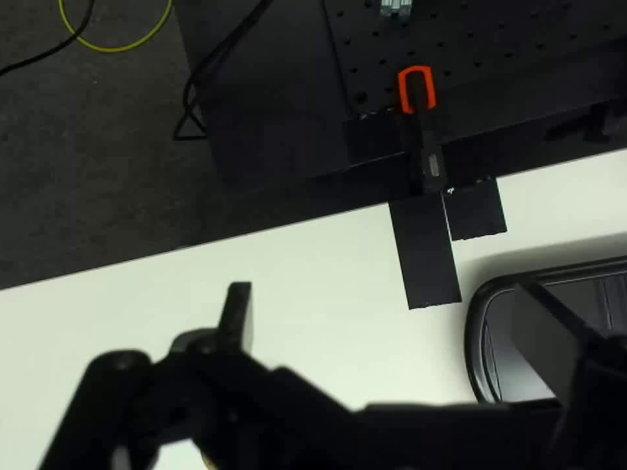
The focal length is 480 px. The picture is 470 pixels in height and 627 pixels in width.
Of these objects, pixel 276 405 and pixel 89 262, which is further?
pixel 89 262

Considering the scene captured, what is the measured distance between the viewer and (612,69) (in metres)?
0.432

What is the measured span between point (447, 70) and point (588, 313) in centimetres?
25.8

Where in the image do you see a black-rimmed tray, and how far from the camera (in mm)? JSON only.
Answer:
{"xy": [477, 326], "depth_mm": 448}

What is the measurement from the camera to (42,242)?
161.7cm

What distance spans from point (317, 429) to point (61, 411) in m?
0.573

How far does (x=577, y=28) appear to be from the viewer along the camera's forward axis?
17.02 inches

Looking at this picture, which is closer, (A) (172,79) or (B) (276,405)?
(B) (276,405)

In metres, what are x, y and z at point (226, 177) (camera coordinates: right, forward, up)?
(-0.090, 0.491, 0.059)

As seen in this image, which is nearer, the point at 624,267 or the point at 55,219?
the point at 624,267

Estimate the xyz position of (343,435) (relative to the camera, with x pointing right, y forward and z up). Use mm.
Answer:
(5, 80, -33)

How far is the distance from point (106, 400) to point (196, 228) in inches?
58.28

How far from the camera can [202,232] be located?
1.532 m

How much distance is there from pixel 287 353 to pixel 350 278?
0.341 feet

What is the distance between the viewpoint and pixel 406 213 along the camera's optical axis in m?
0.478

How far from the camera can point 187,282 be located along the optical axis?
1.680ft

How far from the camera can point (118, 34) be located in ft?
4.966

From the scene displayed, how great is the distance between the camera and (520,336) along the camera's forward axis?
15.7 centimetres

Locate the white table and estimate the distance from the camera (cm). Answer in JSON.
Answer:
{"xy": [324, 307], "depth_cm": 49.3}
